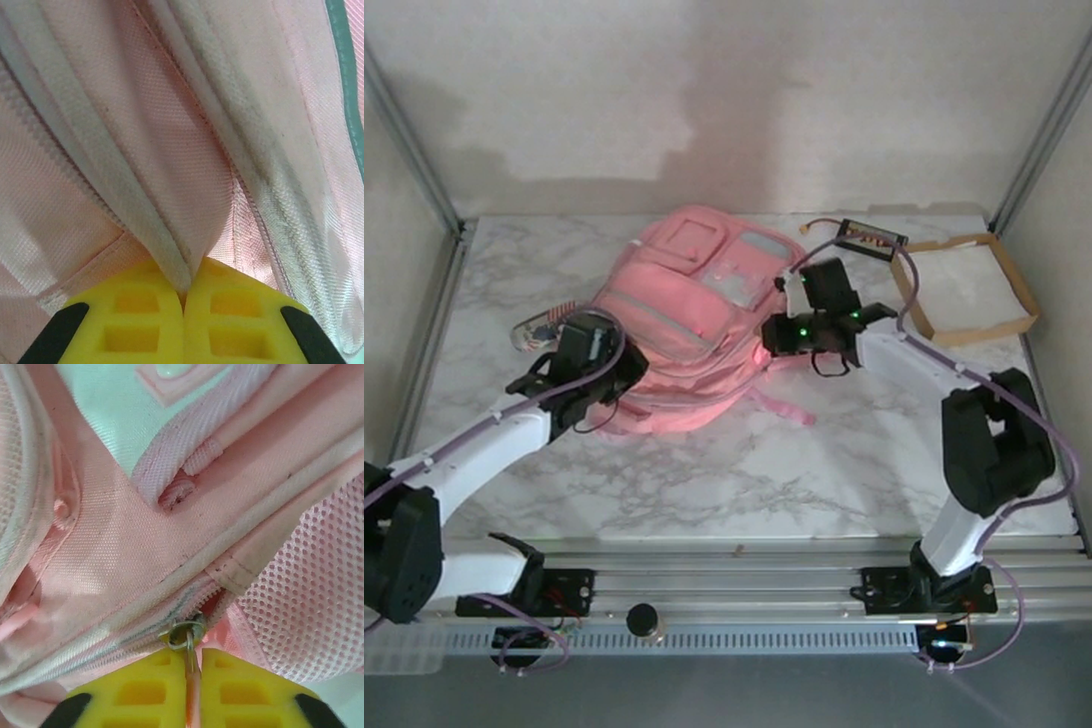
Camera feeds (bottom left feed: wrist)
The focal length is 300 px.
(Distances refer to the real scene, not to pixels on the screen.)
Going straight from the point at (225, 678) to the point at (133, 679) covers 2 centimeters.
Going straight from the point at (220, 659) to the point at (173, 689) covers 2 centimeters.
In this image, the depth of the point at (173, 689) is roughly 7 centimeters.
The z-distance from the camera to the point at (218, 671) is 7 centimeters.
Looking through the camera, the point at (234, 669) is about 7 centimeters away.
